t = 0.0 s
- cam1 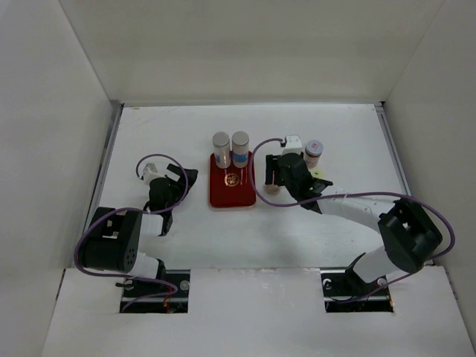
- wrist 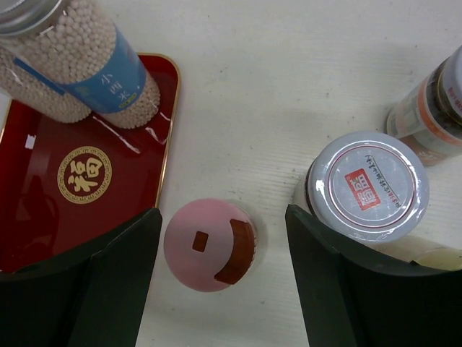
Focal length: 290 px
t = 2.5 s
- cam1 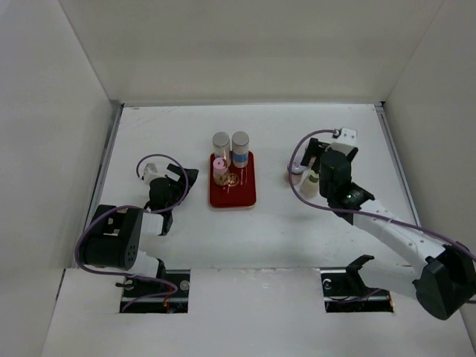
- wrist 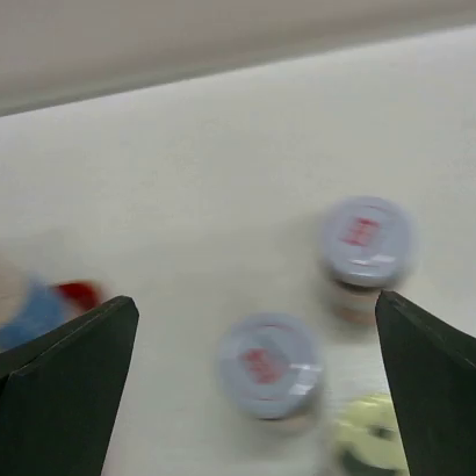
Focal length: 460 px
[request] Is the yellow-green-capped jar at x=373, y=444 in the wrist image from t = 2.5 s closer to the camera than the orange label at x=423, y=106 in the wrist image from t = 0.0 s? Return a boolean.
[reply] false
